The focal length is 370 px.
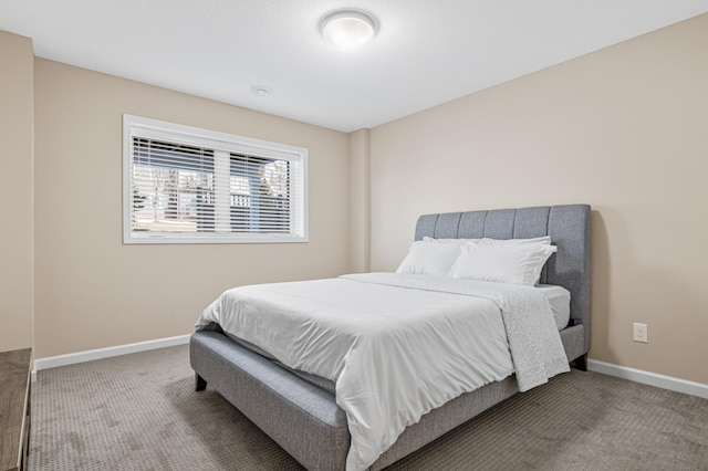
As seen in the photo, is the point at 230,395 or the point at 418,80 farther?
the point at 418,80

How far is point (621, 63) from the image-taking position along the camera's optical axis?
104 inches

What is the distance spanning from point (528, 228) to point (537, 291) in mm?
822

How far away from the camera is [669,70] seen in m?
2.42

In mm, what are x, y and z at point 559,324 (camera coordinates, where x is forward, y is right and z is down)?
(2541, 1426, 619)

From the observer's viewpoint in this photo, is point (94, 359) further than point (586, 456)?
Yes

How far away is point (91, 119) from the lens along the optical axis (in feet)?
10.0

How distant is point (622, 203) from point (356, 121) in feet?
9.31

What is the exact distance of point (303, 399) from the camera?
58.2 inches

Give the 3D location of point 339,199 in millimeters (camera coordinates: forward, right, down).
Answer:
(4793, -196, -471)

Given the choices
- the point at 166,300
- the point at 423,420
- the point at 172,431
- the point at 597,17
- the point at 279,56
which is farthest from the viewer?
the point at 166,300

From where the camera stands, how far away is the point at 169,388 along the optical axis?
2.46 metres

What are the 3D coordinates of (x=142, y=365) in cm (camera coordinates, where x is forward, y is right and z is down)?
(291, -168, 103)

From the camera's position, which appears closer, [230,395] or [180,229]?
[230,395]

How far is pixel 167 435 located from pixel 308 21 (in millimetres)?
2544

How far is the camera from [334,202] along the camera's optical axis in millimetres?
4742

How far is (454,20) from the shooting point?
2355 mm

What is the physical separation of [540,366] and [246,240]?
299 cm

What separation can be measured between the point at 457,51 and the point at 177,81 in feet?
7.89

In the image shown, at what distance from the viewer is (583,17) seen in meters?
2.32

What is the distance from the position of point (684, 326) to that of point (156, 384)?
353 cm

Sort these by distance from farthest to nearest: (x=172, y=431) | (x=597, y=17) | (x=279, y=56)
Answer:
1. (x=279, y=56)
2. (x=597, y=17)
3. (x=172, y=431)

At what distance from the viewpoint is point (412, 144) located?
4.17 m
